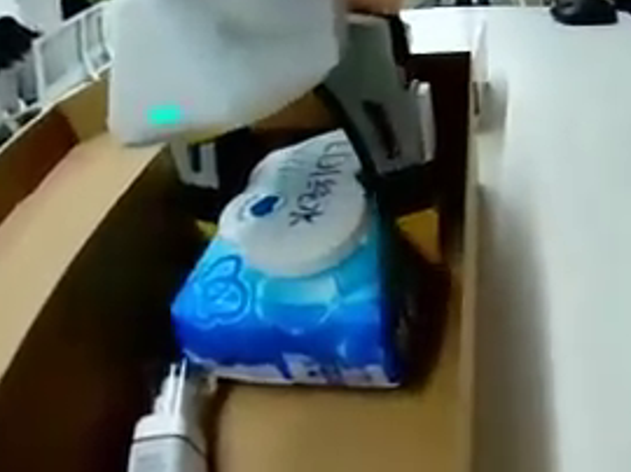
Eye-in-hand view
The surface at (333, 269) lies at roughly 7.4 in from the camera.
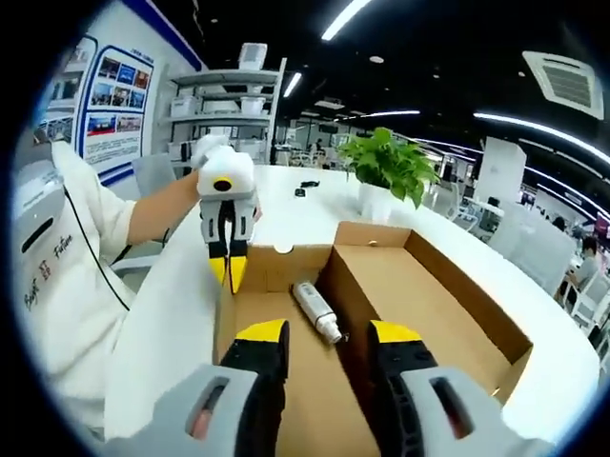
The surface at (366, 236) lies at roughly 13.0 in from the camera.
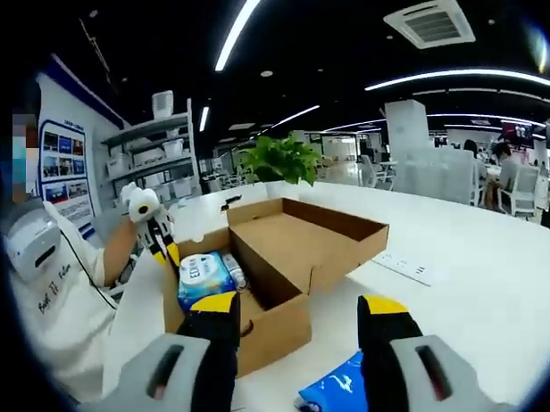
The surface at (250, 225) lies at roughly 16.6 in from the camera.
